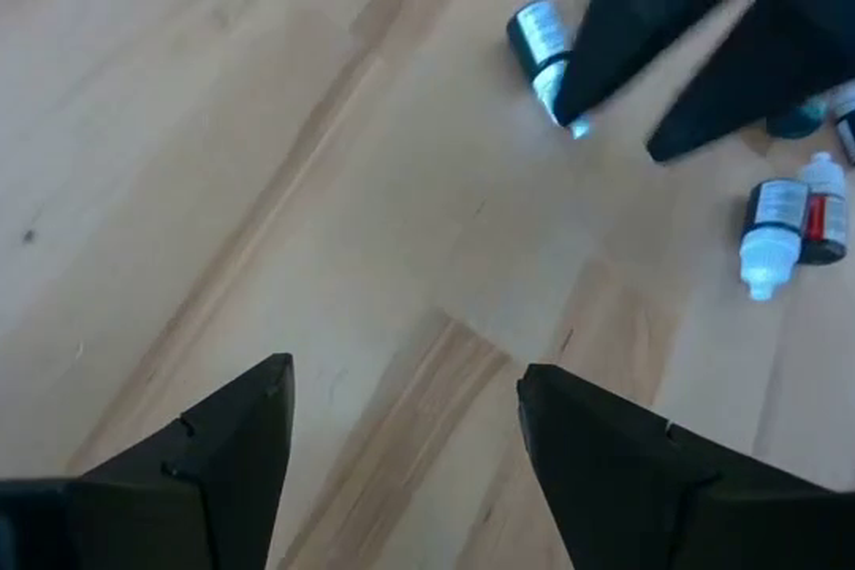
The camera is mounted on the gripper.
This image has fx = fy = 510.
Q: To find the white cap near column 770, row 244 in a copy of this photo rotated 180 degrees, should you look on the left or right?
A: left
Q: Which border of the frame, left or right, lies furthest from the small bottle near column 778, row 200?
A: left
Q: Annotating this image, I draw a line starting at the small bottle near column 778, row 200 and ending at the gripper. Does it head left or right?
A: left
